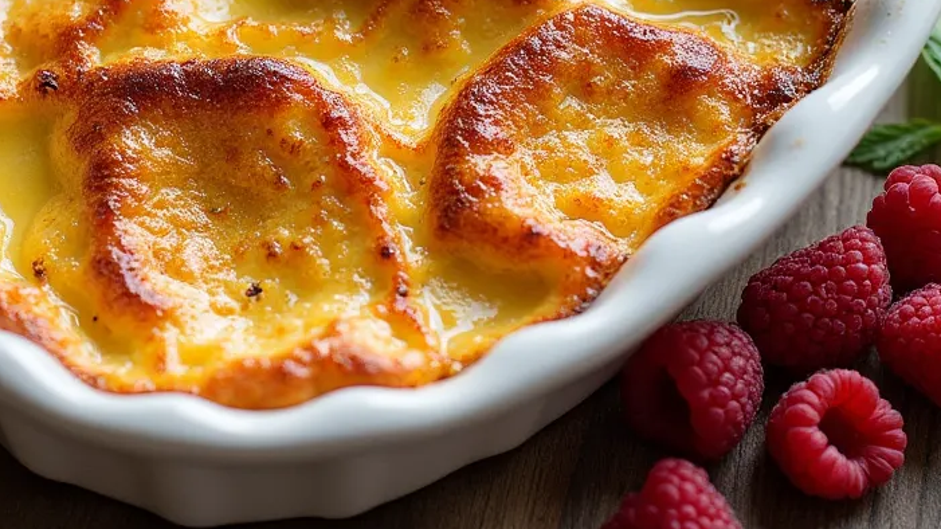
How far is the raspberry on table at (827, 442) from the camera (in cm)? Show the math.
Endpoints: (765, 436), (906, 436)
True size ≈ 2.3 cm
Size in the image = 906 - 765 = 141 px
Focal length ≈ 2920 px
Distance = focal length × true size / size in the image = 2920 × 2.3 / 141 = 47.6 cm
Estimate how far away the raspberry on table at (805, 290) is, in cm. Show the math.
Endpoints: (738, 322), (886, 258)
True size ≈ 2.7 cm
Size in the image = √((886 - 738)² + (322 - 258)²) = 161 px
Distance = focal length × true size / size in the image = 2920 × 2.7 / 161 = 49.0 cm
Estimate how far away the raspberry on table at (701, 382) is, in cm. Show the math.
Endpoints: (622, 388), (764, 388)
True size ≈ 2.3 cm
Size in the image = 764 - 622 = 142 px
Distance = focal length × true size / size in the image = 2920 × 2.3 / 142 = 47.3 cm
